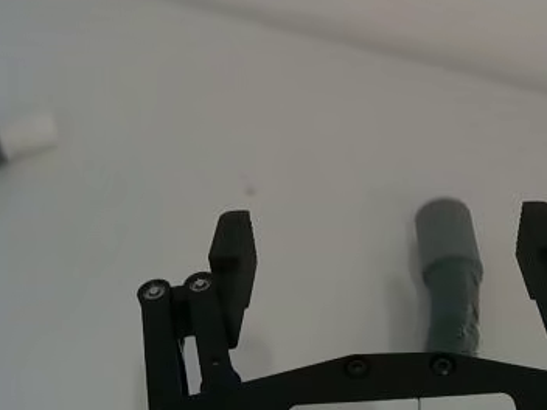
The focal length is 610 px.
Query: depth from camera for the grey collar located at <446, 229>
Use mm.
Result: 265 mm.
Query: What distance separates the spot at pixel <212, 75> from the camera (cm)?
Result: Around 41.8 cm.
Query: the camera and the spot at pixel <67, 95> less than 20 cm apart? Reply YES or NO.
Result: NO
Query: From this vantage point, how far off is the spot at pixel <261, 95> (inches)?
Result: I'd estimate 15.8 in.
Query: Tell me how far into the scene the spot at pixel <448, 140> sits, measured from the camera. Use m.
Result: 0.360 m, roughly.
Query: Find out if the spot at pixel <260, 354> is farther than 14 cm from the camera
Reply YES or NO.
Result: YES
